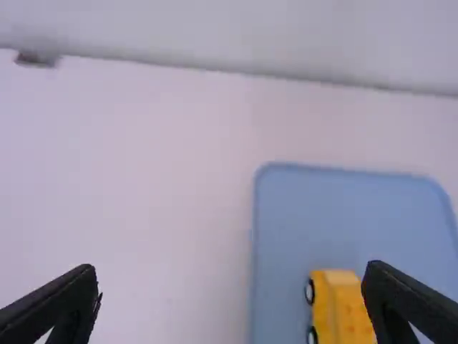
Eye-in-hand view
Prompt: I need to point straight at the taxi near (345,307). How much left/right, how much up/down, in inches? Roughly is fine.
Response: Right by 4in / down by 6in

